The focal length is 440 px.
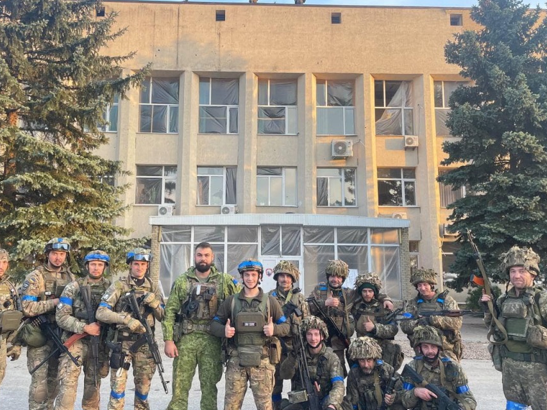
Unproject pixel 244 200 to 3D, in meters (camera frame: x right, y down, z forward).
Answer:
(-1.22, -0.21, 18.47)

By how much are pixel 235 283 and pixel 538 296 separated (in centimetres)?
318

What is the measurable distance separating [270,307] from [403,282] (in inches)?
514

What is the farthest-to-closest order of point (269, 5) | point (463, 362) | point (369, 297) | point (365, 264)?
point (269, 5) > point (365, 264) > point (463, 362) > point (369, 297)

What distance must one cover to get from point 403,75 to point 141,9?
11.9 meters

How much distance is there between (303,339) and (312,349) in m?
0.14

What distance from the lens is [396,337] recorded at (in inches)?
457

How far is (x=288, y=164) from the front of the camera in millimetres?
19230

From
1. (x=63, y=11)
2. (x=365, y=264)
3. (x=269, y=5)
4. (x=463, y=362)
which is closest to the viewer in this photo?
(x=463, y=362)

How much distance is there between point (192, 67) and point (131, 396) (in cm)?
1542

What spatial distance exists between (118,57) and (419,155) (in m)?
13.3

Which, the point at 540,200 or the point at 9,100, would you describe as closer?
the point at 9,100

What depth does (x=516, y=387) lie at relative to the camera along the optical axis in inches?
175

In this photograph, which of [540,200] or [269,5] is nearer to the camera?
[540,200]

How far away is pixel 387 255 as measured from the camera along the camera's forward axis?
55.4ft

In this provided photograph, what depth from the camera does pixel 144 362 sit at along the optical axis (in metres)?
4.60

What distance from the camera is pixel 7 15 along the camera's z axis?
10791 millimetres

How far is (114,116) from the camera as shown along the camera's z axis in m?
19.1

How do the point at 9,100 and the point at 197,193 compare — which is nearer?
the point at 9,100

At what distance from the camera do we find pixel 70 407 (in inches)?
171

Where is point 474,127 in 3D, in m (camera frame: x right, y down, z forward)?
(5.59, -2.16, 12.39)

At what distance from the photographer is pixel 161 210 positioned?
18.1 m

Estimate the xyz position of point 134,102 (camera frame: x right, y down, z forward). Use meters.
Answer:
(-6.05, -4.44, 18.83)
